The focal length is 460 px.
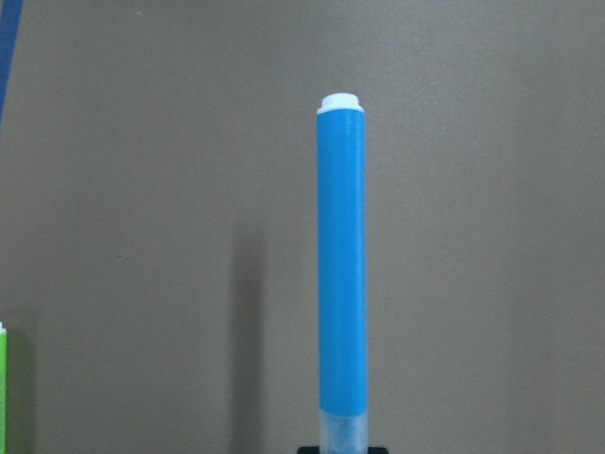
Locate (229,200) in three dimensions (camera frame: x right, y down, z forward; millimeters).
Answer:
(-37, -13, 237)

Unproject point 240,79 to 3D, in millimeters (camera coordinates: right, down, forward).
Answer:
(-32, -77, 241)

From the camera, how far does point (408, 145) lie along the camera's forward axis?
245 mm

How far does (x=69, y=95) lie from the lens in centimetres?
23.5

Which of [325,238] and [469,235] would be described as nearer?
[325,238]

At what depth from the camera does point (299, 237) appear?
0.781ft

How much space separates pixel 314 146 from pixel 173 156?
2.85 inches

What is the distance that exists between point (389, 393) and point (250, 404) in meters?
0.070

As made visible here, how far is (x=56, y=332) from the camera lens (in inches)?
8.95

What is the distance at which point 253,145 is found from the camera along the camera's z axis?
0.239 meters

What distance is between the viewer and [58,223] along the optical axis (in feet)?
0.756

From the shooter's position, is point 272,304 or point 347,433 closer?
point 347,433

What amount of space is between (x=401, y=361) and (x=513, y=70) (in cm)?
16.8

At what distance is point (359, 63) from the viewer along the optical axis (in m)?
0.246

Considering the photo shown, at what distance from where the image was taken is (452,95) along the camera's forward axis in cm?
24.9

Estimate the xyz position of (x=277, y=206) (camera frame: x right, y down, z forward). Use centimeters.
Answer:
(-1.3, -1.0, 23.8)

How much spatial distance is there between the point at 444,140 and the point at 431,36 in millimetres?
57

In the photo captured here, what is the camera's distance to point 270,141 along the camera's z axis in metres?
0.240

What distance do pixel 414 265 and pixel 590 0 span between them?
0.181 m

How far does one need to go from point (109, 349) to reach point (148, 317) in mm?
24

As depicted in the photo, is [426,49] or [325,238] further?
[426,49]
